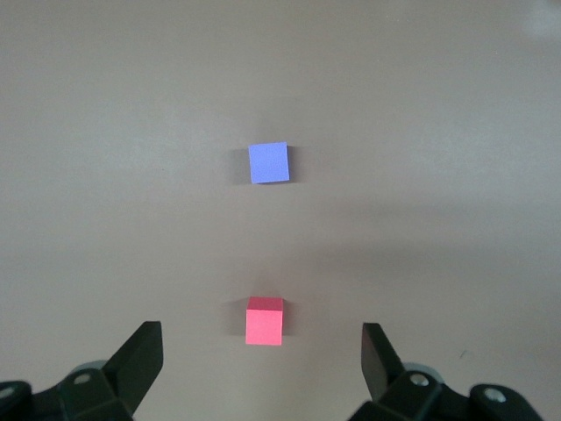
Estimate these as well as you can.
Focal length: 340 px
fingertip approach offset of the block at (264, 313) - 39.2cm
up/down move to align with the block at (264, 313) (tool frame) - 13.8cm down
